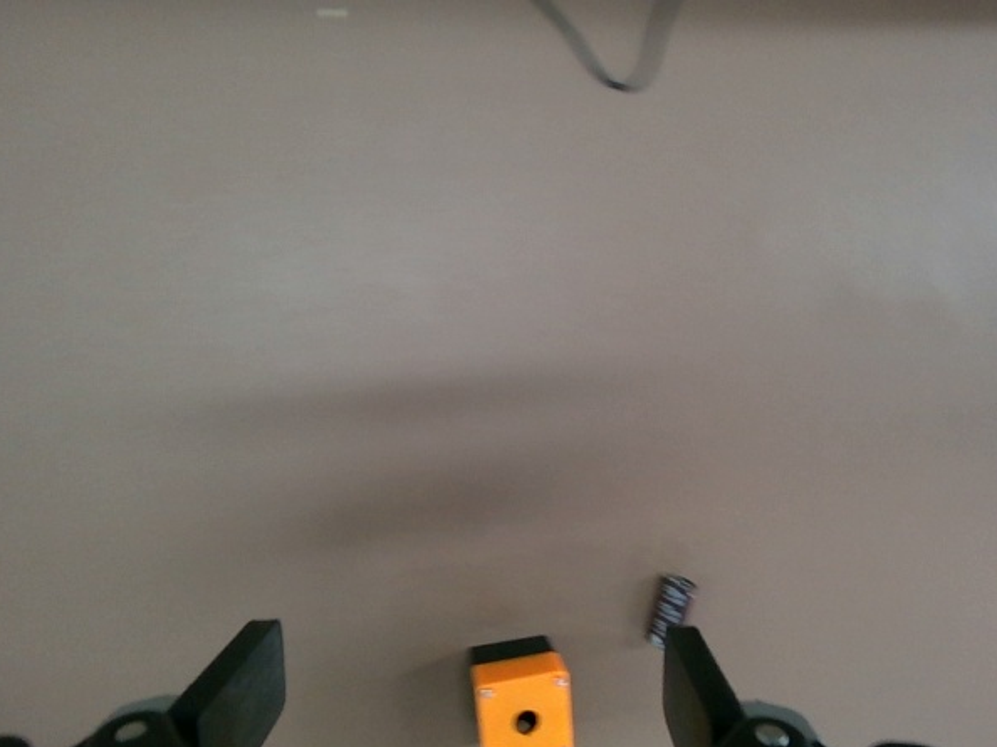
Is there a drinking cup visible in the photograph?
No, there is not.
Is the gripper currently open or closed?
The gripper is open.
Relative to the gripper, how far over to the left or right is the spot at [522, 714]? [inches] Leave out the unit. Positive means right.
0.5
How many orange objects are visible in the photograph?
One orange object.
